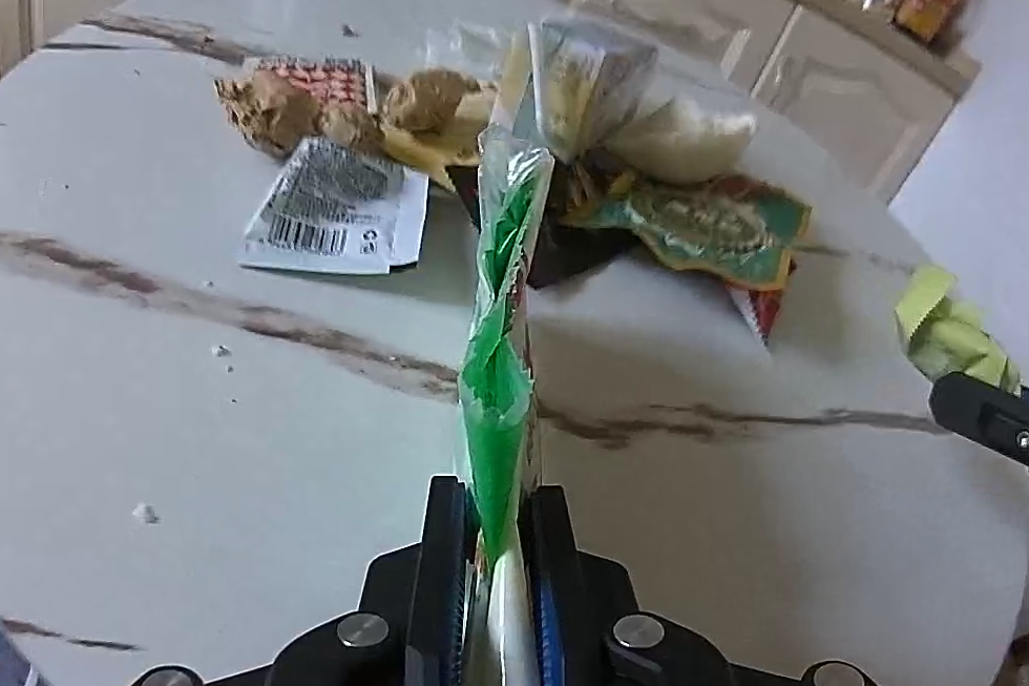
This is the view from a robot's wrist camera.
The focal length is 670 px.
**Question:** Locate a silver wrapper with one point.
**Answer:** 338,221

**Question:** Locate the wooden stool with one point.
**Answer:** no wooden stool visible

